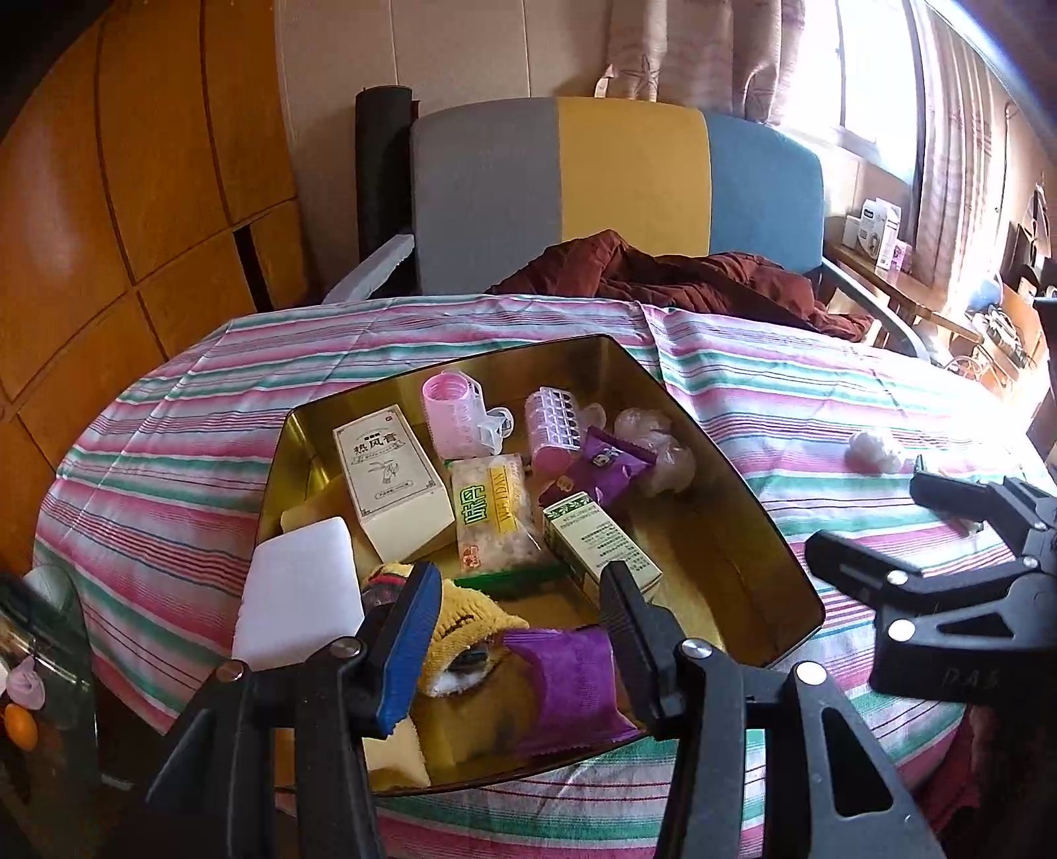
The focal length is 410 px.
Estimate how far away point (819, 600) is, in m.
0.149
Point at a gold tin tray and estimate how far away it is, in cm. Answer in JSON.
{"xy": [780, 562], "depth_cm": 17.8}
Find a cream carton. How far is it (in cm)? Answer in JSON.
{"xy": [390, 480], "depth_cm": 22.4}
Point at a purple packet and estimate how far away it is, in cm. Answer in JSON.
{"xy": [569, 688], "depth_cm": 14.8}
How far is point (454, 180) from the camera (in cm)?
82.2
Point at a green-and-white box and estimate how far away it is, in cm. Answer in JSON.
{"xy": [602, 539], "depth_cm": 20.7}
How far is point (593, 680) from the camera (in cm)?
15.1
